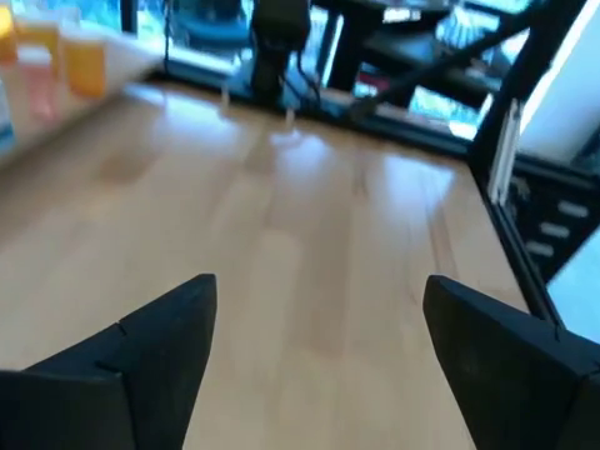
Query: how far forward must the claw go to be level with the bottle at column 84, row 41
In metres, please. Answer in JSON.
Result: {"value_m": 0.365}
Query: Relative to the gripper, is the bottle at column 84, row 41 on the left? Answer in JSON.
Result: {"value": true}
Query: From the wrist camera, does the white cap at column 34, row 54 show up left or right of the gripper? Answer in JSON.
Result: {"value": "left"}
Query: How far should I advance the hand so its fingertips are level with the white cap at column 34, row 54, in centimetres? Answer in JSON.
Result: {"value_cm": 30.6}
